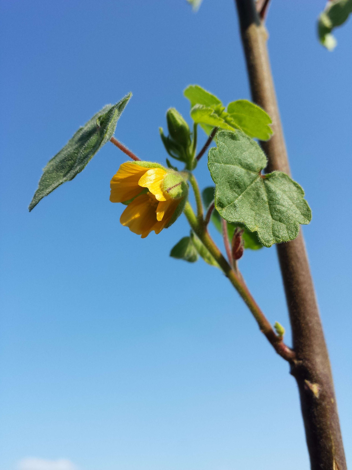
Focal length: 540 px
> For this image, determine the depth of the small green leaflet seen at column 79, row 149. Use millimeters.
146
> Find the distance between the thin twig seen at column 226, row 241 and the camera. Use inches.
6.8
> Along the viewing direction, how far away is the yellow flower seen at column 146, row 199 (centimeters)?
16.3
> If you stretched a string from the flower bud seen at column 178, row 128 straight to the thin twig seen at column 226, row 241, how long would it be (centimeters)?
3.9
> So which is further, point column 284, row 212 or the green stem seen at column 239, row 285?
green stem seen at column 239, row 285
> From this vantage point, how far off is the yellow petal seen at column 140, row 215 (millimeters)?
160
